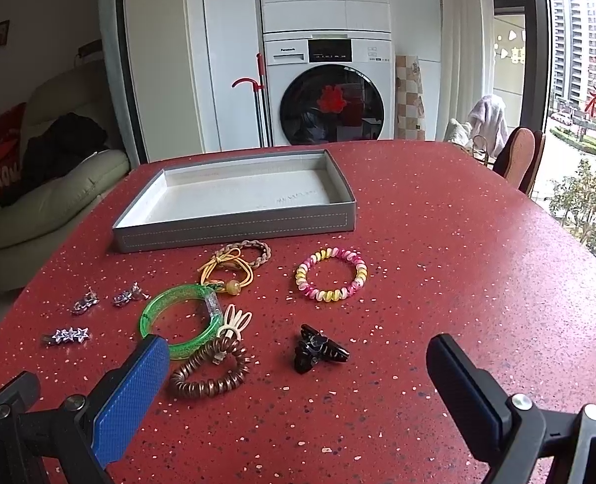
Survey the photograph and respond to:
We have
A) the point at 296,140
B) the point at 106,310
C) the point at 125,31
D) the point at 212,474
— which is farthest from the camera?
the point at 296,140

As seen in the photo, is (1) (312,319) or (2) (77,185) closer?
(1) (312,319)

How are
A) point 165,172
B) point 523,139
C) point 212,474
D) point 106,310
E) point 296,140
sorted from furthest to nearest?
point 296,140 > point 523,139 > point 165,172 > point 106,310 > point 212,474

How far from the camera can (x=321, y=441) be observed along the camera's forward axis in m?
0.15

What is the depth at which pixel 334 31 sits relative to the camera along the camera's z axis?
1.12 meters

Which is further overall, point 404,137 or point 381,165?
point 404,137

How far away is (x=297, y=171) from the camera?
51.0cm

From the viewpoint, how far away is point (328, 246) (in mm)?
324

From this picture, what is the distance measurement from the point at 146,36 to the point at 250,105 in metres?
0.61

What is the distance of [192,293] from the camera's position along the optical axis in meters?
0.26

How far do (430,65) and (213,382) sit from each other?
1749 mm

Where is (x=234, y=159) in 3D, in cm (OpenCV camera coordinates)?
(-10.9, -14.1, 50.0)

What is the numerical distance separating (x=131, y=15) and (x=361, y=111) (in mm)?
1117

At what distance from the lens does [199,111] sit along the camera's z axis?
3.526 ft

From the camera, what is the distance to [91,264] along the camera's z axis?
328 mm

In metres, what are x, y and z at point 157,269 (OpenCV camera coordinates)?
(-0.154, 0.030, 0.308)

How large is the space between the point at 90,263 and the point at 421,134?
5.128 feet

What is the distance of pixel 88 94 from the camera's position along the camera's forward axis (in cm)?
119.5

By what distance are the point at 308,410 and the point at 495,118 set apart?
106.3cm

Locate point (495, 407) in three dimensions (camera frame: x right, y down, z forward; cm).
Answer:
(5.3, 4.4, 6.0)

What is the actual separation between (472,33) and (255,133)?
1.11 metres

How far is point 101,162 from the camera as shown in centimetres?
97.4
